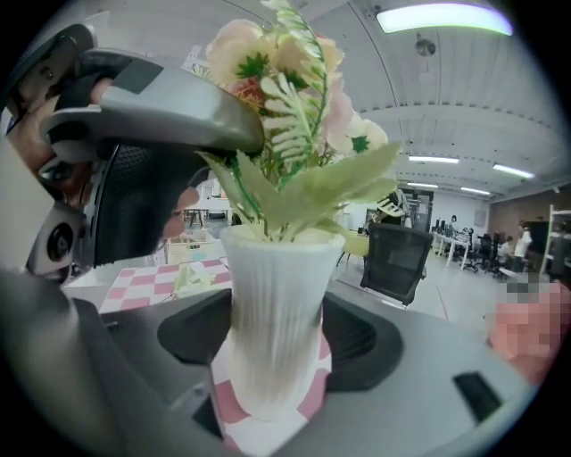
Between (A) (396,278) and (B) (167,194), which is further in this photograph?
(A) (396,278)

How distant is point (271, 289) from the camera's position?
0.212ft

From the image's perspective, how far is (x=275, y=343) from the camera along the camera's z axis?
70mm

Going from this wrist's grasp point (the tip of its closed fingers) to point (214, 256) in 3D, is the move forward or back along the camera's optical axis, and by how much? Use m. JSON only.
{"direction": "forward", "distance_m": 0.512}

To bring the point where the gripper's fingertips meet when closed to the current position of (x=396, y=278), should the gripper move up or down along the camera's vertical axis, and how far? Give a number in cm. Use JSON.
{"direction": "down", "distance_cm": 34.6}

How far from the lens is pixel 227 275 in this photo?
46.0cm

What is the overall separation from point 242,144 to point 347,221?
211.11 inches

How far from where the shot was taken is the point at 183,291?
21.4 cm

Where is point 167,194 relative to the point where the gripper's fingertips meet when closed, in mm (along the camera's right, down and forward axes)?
(-50, -70, -50)

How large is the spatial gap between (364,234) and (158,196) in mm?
2849

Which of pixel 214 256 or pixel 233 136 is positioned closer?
pixel 233 136

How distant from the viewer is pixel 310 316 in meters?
0.074

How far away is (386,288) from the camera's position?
2.904 feet

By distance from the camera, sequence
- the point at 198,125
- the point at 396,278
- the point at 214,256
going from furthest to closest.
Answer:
the point at 396,278, the point at 214,256, the point at 198,125

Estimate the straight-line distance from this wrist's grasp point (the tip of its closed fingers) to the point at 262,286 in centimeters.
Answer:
4.8

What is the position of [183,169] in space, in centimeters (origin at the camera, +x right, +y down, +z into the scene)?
(-4.8, -3.0, 5.7)

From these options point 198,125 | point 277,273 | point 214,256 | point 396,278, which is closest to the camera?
point 198,125

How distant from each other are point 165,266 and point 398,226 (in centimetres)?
135.4

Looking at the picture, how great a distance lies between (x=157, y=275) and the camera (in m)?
0.369

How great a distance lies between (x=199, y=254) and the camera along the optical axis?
64.5 centimetres

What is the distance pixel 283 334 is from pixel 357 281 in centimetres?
243.9

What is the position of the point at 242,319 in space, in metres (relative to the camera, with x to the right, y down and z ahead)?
(-0.023, 0.058, 0.075)

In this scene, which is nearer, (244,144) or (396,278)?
(244,144)

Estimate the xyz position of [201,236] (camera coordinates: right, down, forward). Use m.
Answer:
(-0.570, 0.060, 0.919)

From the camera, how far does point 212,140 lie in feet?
0.160

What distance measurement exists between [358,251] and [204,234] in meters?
2.254

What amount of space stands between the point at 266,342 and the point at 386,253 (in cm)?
119.3
